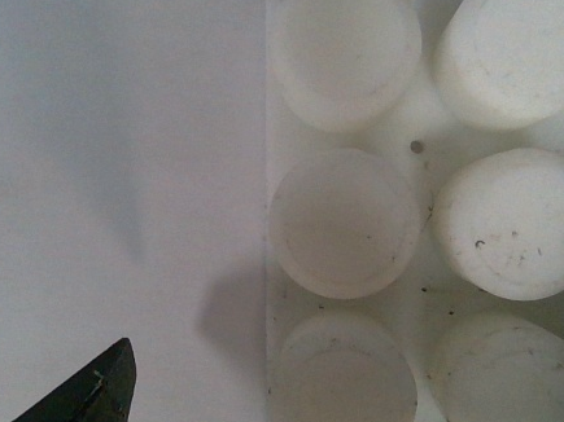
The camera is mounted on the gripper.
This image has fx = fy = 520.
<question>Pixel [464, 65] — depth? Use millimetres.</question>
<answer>89 mm</answer>
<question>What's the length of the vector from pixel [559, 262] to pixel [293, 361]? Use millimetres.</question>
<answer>48 mm</answer>
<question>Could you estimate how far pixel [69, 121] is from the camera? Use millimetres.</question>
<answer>120 mm</answer>
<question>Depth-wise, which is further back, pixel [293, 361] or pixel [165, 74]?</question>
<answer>Pixel [165, 74]</answer>
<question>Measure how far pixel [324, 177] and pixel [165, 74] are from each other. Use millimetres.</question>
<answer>50 mm</answer>
